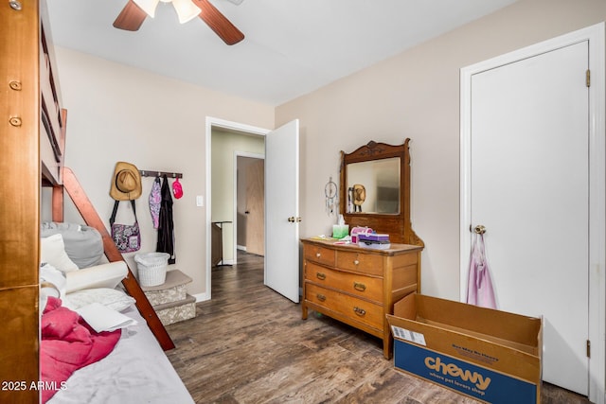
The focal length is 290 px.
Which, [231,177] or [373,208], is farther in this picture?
[231,177]

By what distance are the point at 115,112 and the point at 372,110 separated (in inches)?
98.2

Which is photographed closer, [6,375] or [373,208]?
[6,375]

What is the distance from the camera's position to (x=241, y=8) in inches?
76.9

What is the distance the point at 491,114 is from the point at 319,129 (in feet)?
5.86

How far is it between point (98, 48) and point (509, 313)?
3.83 metres

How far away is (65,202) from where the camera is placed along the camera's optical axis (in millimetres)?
2576

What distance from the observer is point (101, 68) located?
272 centimetres

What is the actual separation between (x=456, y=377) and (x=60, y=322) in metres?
2.03

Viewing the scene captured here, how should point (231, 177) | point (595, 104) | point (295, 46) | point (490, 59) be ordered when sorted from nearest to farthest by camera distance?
1. point (595, 104)
2. point (490, 59)
3. point (295, 46)
4. point (231, 177)

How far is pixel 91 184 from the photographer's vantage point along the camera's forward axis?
105 inches

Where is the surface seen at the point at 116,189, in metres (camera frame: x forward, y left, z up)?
(2.76, 1.78, 0.12)

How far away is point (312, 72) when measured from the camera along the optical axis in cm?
300

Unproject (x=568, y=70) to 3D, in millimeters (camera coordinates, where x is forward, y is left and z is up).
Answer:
(1755, -1616, 801)

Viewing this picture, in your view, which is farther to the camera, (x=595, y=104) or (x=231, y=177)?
(x=231, y=177)

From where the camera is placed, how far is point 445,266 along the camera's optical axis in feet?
7.47

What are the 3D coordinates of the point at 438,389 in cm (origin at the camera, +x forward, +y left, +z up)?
(175, -82, -113)

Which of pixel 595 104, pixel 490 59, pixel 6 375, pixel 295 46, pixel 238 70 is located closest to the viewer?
pixel 6 375

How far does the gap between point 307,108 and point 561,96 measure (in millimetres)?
2416

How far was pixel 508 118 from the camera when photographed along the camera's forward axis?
1975mm

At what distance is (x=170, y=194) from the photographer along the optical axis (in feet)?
10.1

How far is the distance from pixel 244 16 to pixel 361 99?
137cm

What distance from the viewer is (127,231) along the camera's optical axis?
2.81m
